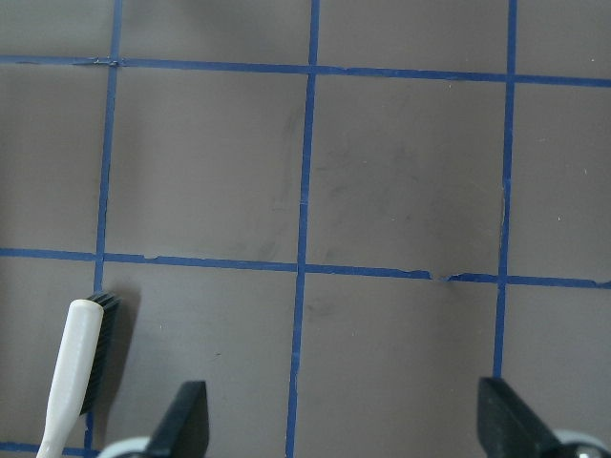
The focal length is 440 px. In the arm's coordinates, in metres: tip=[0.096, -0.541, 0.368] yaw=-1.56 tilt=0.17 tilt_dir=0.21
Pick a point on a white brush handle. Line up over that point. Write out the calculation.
White brush handle: pixel (83, 322)
Where the gripper would land: (329, 299)
Offset right in the image: about -0.266 m
Offset up in the image: about -0.015 m
Image right, in the arm's axes = (cos(yaw), sin(yaw)) = (cos(-1.56), sin(-1.56)) = (0.011, -1.000)
Image up, in the arm's axes = (-sin(yaw), cos(yaw)) = (1.000, 0.011)
Move = offset right * image right + offset up * image up = -0.266 * (0.011, -1.000) + (-0.015) * (1.000, 0.011) = (-0.018, 0.266) m
Target = tip + move = (0.096, -0.541) + (-0.018, 0.266) = (0.078, -0.275) m
Distance to move = sqrt((-0.018)^2 + 0.266^2) = 0.267 m
Lined up to begin with (within 0.02 m)? 0.267 >= 0.02, so no
